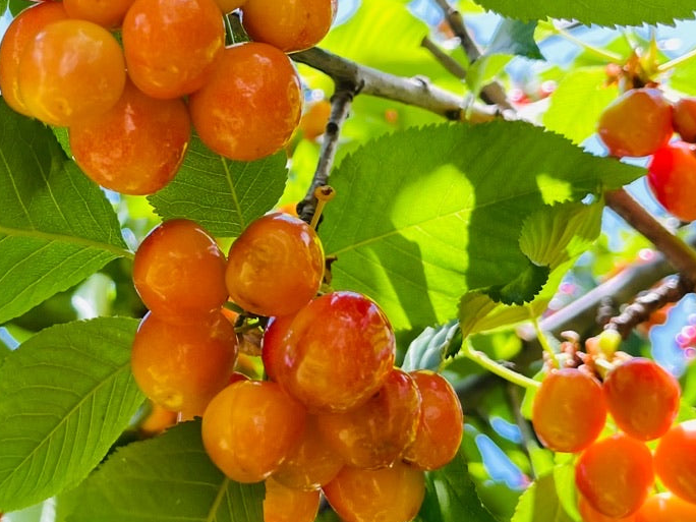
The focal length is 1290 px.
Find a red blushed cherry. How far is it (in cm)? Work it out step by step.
Location: (641, 397)
Endpoints: (622, 361), (660, 435)
Apparent size = sqrt((660 - 622)^2 + (435 - 361)^2) = 83 px
Actual size ≈ 2.0 cm
Depth = focal length * actual size / apparent size = 1290 * 2.0 / 83 = 31.1 cm
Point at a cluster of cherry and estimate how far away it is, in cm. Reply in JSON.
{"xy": [149, 19], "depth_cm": 18.6}
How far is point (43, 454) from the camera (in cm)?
22.7
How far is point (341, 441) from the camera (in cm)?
20.6
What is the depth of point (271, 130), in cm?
19.6
